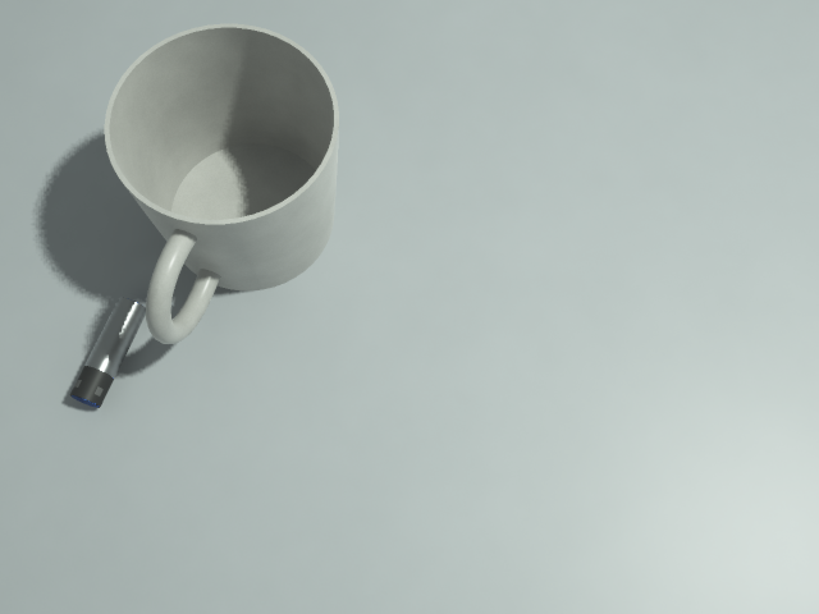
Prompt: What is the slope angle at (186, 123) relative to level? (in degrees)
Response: 85

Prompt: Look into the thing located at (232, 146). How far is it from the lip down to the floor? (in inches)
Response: 3.3

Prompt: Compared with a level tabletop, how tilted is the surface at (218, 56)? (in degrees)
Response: 86

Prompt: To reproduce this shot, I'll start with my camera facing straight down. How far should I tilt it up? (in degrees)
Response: 21

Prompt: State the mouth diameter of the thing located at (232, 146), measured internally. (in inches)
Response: 3.6

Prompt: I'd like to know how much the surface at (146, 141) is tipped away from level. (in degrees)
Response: 86

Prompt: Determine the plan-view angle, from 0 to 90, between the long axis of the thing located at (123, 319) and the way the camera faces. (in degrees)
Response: 16

